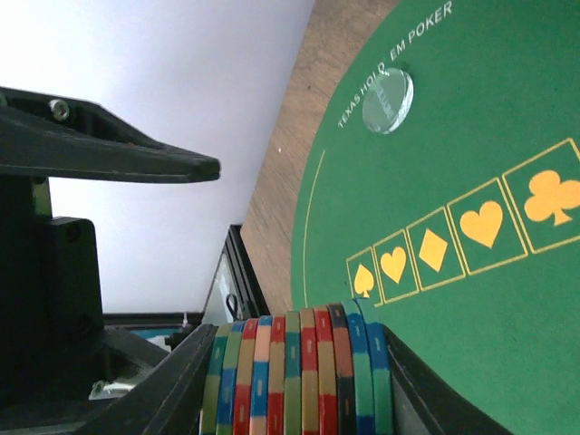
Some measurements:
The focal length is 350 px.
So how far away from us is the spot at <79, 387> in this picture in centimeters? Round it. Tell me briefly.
Approximately 13 centimetres.

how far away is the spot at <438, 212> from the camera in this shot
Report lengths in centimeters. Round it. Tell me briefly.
Around 28 centimetres.

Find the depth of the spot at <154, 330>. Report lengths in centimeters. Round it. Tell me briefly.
It's about 84 centimetres away.

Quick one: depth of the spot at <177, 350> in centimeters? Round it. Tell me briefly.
The spot at <177, 350> sits about 7 centimetres away.

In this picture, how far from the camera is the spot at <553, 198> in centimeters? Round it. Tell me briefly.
It's roughly 20 centimetres from the lens.

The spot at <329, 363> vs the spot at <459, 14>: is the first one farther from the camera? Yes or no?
No

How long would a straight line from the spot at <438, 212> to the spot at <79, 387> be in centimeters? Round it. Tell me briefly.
About 25 centimetres.

